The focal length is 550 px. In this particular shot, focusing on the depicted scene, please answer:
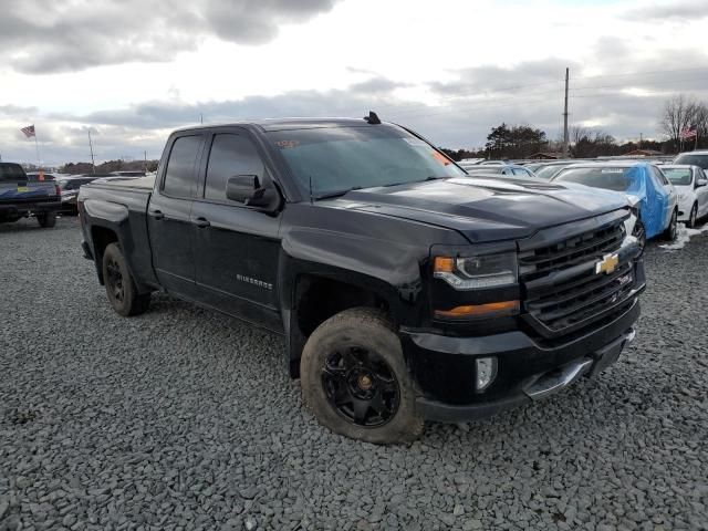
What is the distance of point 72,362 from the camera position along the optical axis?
4.60 meters

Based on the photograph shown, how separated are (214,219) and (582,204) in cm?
246

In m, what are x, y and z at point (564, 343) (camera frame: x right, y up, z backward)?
(1.06, -0.39, -2.79)

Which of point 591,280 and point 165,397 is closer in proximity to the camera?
point 591,280

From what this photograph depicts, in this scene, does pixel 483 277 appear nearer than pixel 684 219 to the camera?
Yes

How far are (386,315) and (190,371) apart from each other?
2.04 meters

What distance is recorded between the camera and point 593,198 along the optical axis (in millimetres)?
3328

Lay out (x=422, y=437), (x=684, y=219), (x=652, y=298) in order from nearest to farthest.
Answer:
(x=422, y=437) < (x=652, y=298) < (x=684, y=219)

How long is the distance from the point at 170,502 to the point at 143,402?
1.26 meters

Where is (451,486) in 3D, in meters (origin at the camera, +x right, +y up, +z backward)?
(0.49, -1.09, -2.74)

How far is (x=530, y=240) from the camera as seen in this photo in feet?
8.73

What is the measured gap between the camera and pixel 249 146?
12.6 ft

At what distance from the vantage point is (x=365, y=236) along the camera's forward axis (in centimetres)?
289

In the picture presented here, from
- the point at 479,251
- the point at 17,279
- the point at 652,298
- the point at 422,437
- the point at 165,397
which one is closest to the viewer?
the point at 479,251

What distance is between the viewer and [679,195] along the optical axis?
11.0m

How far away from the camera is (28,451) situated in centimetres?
317

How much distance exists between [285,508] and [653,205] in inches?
318

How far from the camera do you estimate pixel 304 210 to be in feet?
10.8

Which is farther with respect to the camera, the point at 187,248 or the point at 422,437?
the point at 187,248

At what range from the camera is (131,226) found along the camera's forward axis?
17.0 ft

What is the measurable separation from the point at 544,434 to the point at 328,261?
1593 mm

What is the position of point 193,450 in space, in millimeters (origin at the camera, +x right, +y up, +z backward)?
(-914, -1052, -3139)

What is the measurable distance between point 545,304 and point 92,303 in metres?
5.59
